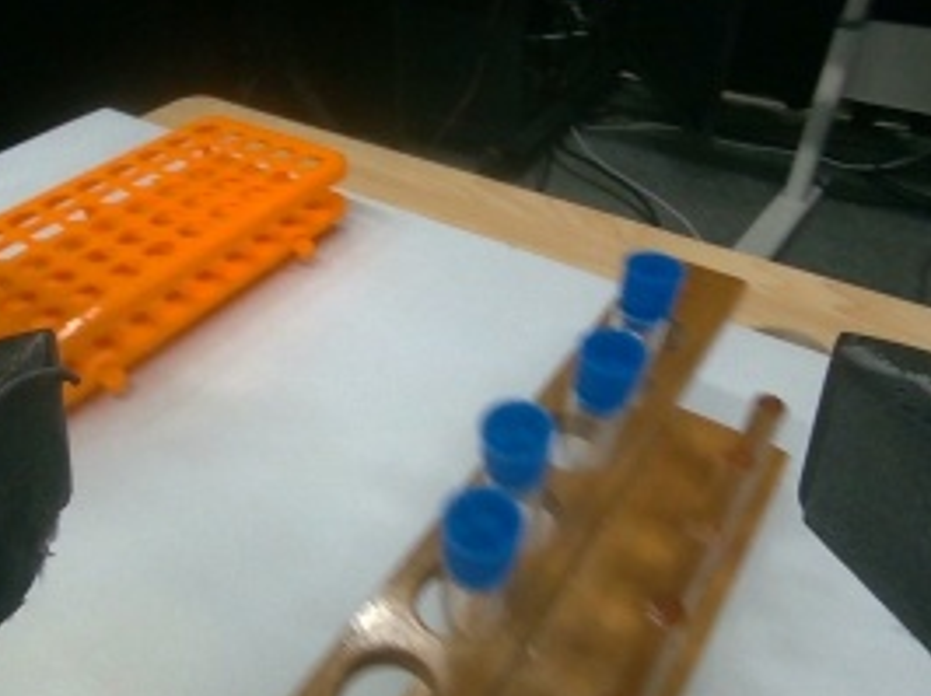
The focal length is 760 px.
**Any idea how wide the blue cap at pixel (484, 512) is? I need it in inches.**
0.6 inches

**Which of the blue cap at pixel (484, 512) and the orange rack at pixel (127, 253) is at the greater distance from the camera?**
the orange rack

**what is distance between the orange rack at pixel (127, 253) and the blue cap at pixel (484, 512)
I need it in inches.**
10.8 inches

